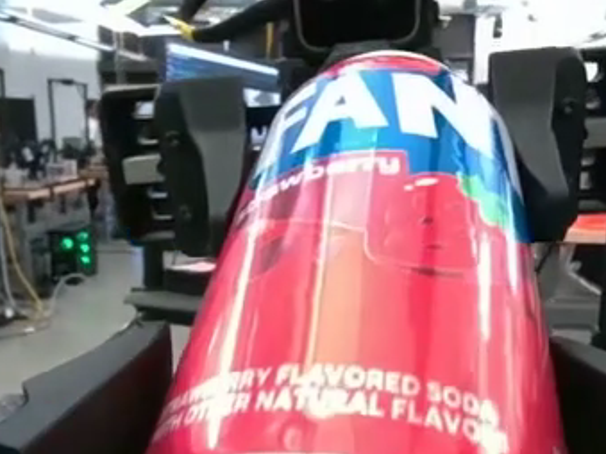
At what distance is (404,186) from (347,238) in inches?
0.62

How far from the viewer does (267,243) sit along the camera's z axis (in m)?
0.094

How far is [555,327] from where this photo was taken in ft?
7.358

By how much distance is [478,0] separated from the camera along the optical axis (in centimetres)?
486.3

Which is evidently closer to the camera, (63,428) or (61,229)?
(63,428)

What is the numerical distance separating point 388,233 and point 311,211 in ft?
0.044

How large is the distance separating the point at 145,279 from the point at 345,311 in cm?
134.4

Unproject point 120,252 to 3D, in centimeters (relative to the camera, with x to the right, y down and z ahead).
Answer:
(-187.0, 27.2, 596.1)

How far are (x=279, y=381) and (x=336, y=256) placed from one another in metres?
0.022

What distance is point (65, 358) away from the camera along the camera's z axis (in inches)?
137.77

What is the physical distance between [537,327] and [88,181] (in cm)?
575.9

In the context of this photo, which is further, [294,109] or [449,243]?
[294,109]

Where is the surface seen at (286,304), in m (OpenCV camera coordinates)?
(-0.002, 0.011, 0.082)

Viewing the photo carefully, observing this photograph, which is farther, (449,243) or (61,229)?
(61,229)

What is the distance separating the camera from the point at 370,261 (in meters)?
0.086

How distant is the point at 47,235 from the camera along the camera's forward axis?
16.049ft

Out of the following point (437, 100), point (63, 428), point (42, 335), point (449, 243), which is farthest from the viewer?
point (42, 335)

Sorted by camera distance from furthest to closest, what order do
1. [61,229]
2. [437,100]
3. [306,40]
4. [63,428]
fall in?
1. [61,229]
2. [306,40]
3. [437,100]
4. [63,428]

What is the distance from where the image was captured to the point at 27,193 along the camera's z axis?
4647 millimetres

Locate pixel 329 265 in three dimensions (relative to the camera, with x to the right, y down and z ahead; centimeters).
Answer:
(0.4, 0.6, 8.6)

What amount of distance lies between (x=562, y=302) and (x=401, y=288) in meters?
2.447

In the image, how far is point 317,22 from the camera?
0.212 m

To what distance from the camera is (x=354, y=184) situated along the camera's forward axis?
3.87 inches
